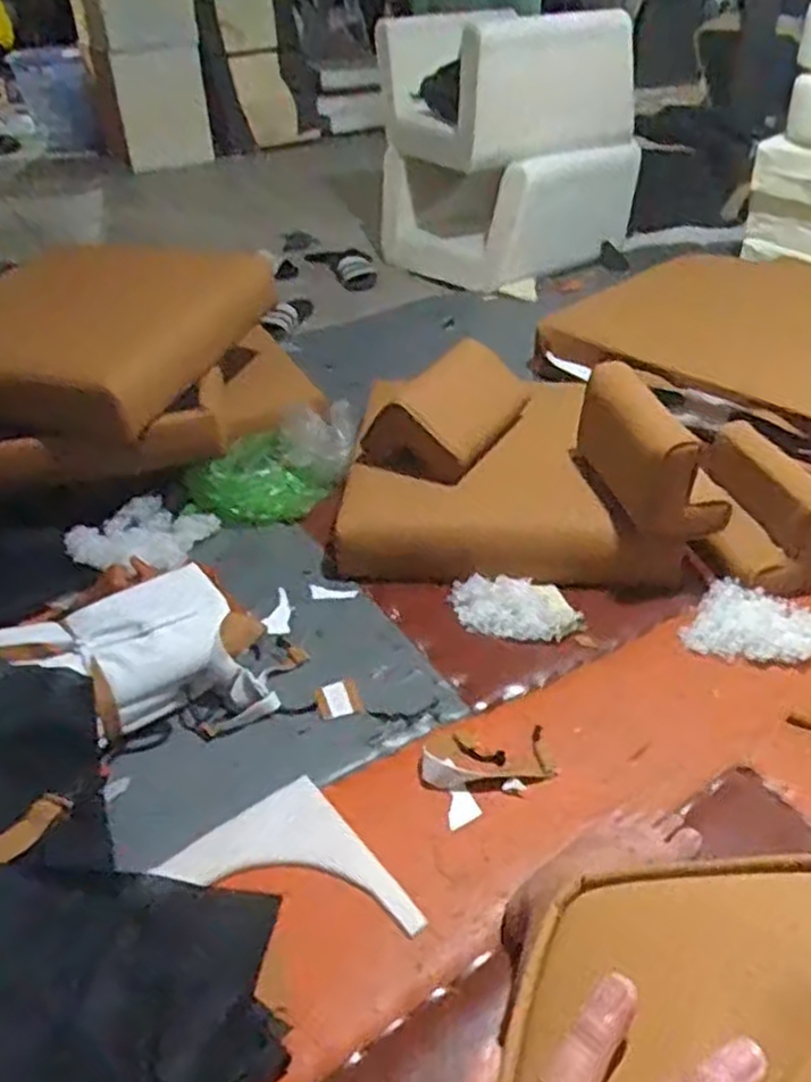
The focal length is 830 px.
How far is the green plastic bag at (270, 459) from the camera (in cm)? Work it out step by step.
Endpoints: (188, 501), (356, 421)
Actual size ≈ 34.3 cm
Size in pixels = sqrt((356 - 188)^2 + (501 - 421)^2) = 186 px
Depth = focal length * actual size / size in pixels = 830 * 34.3 / 186 = 153.1 cm
